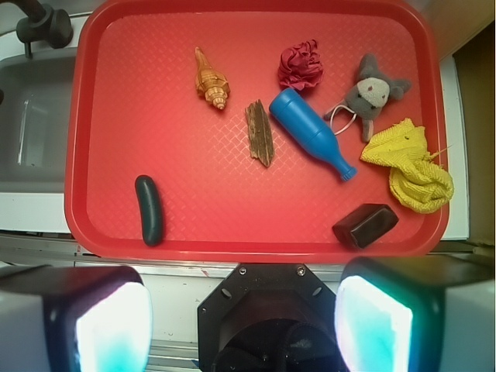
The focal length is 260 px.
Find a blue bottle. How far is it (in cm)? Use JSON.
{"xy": [311, 134], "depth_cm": 25.7}
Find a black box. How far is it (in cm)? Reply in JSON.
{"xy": [364, 224], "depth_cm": 23.2}
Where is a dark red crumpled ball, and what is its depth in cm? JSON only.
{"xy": [301, 64], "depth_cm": 25.0}
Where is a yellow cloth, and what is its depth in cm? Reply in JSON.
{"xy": [411, 167], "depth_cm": 24.3}
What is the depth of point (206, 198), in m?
0.284
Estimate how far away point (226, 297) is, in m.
0.256
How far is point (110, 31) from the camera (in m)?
0.299
